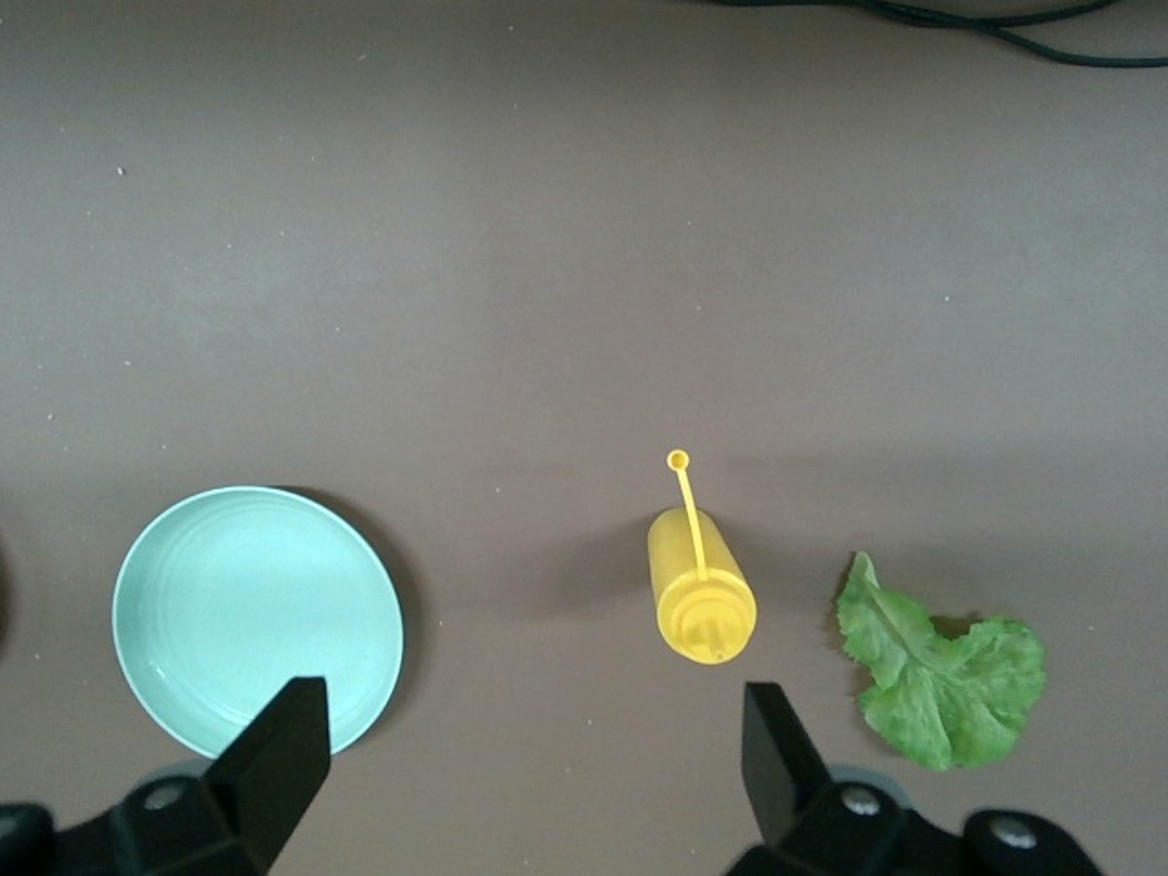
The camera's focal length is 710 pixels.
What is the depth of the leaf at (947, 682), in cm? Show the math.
Actual size ≈ 13.0 cm
Endpoints: (846, 637), (1026, 718)
Size in pixels = sqrt((1026 - 846)^2 + (718 - 637)^2) = 197 px
Distance from the camera = focal length * actual size / size in pixels = 710 * 13.0 / 197 = 46.9 cm
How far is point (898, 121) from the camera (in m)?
0.437
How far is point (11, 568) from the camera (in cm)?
49.9
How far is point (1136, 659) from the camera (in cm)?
47.4
